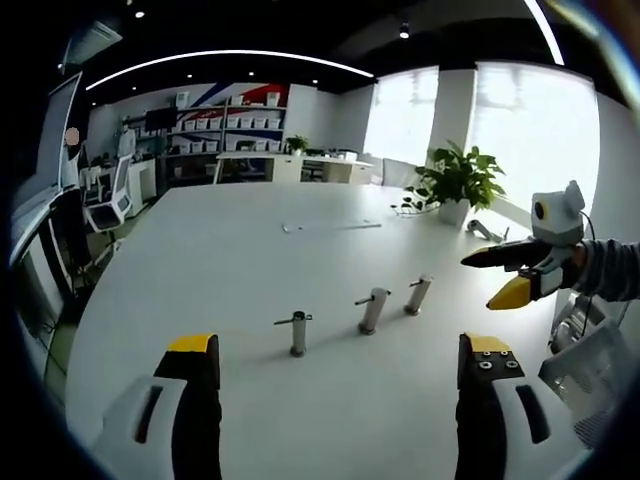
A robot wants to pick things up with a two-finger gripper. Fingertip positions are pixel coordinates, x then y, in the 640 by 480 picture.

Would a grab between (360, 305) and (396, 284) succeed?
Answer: No

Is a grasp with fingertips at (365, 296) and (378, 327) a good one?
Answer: Yes

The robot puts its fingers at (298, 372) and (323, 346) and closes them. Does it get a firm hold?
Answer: No

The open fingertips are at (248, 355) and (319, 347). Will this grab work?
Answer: No

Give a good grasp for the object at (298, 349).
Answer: [[281, 343], [307, 323]]

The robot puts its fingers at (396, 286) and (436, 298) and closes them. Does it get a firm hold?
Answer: Yes

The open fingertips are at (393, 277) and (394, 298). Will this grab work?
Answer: No

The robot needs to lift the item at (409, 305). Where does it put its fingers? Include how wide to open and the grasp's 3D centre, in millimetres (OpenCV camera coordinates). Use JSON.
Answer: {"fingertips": [[404, 295], [430, 291]], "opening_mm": 53, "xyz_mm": [130, 75, 301]}

